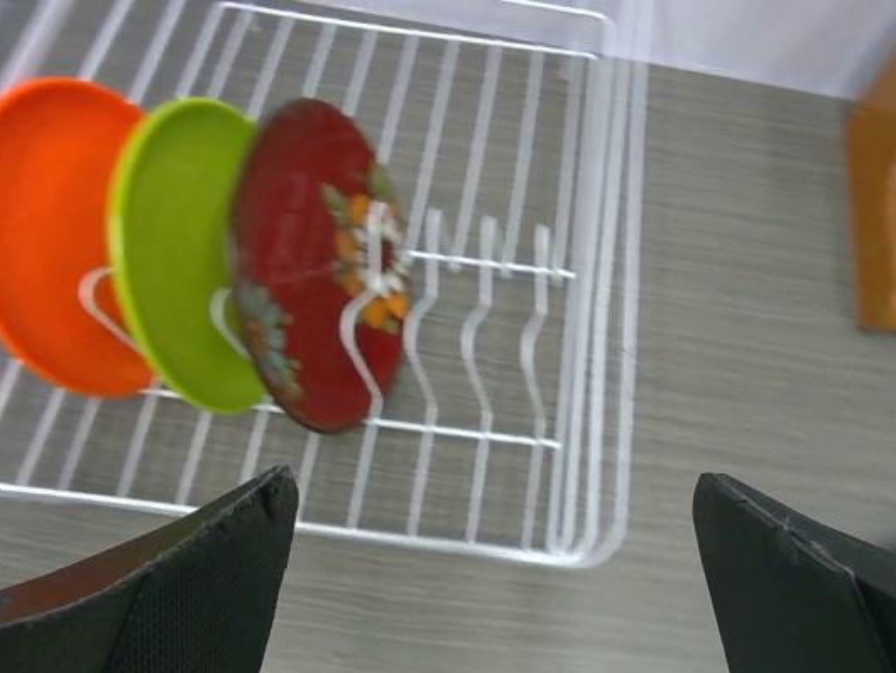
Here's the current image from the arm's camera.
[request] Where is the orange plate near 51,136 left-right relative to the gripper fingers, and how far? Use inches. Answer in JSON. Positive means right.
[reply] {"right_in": -7.9}
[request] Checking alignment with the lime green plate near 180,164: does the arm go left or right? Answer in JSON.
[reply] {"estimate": "left"}
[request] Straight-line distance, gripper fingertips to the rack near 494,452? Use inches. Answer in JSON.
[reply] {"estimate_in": 9.2}
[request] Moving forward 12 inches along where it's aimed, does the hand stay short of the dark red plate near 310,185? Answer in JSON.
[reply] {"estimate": false}
